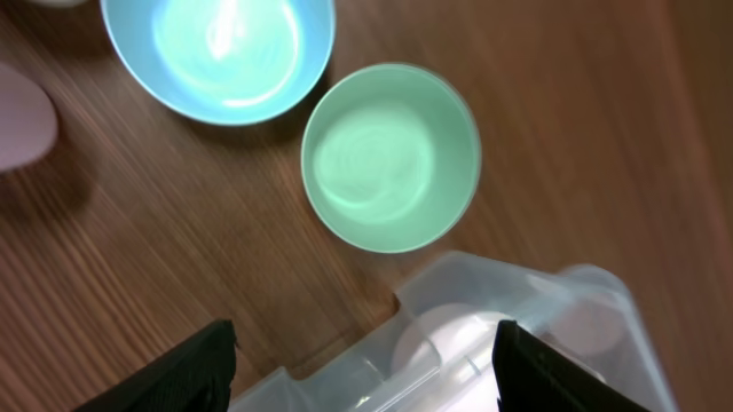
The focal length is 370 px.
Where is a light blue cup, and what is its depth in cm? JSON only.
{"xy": [225, 56], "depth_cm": 24.5}
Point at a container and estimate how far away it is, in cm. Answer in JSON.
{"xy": [355, 381], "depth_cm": 29.3}
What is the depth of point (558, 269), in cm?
34.3
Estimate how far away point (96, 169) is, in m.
0.235
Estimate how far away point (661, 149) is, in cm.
35.9
